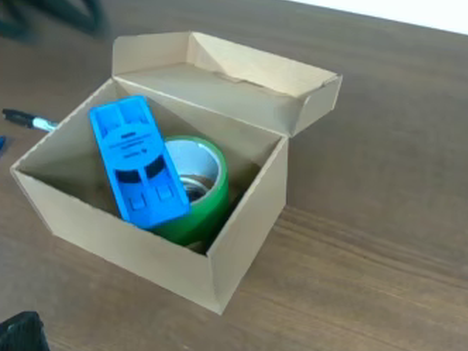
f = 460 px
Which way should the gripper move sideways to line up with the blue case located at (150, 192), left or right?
Left
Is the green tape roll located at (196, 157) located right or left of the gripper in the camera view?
Left
